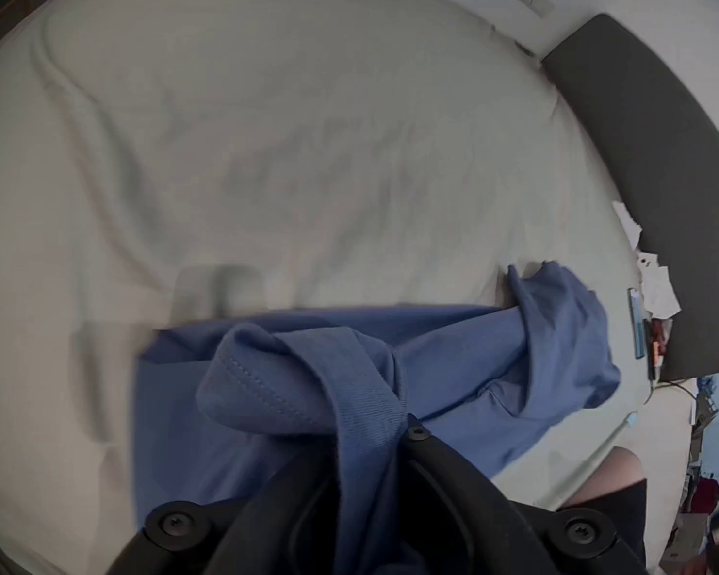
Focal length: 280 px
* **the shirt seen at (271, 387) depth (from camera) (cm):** 8.6
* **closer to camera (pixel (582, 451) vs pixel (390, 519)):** pixel (390, 519)
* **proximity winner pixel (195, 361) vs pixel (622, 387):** pixel (195, 361)
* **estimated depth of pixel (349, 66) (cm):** 25.2
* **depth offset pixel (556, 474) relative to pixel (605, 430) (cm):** -5.9
